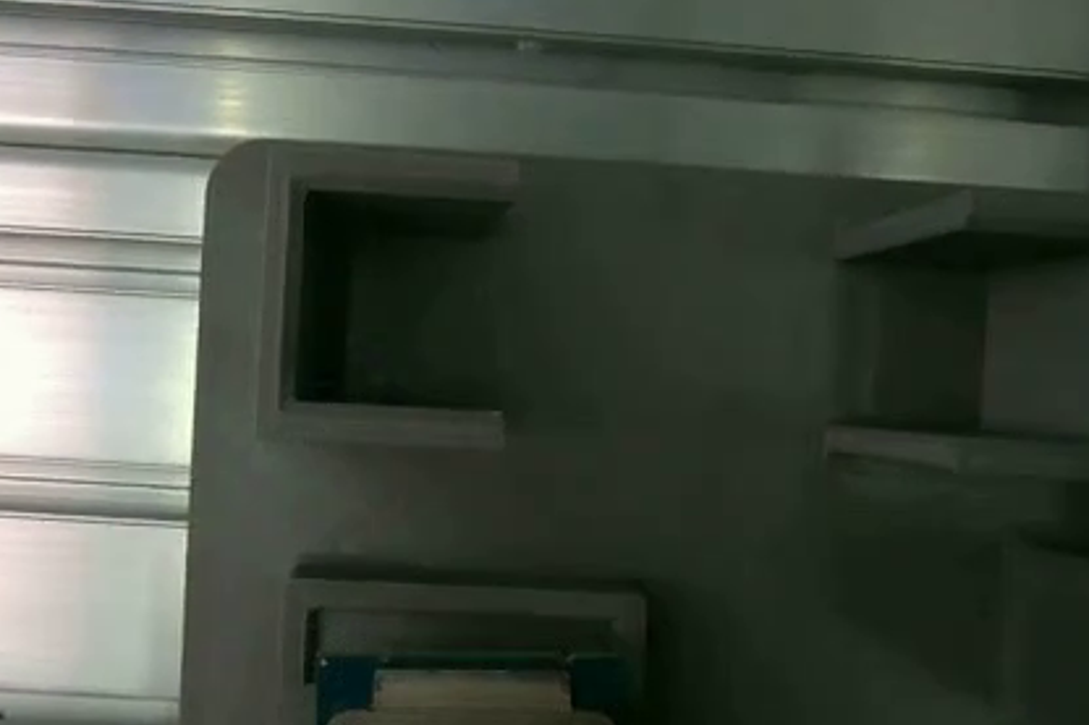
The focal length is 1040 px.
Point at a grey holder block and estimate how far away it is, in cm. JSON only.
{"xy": [1017, 328], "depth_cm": 16.7}
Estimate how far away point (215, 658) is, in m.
0.174
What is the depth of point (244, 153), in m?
0.173
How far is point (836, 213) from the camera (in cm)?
17.5
